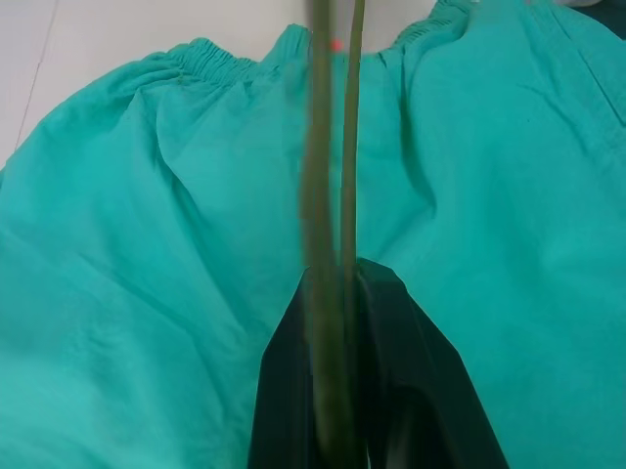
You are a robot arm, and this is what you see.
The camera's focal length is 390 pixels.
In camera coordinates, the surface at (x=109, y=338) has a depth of 186 millimetres.
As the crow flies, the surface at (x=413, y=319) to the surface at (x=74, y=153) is 254 millimetres.
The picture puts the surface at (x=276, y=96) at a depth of 205 millimetres.
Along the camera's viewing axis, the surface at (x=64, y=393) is 179 millimetres out.
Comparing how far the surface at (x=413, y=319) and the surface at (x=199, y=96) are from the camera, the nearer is the surface at (x=413, y=319).
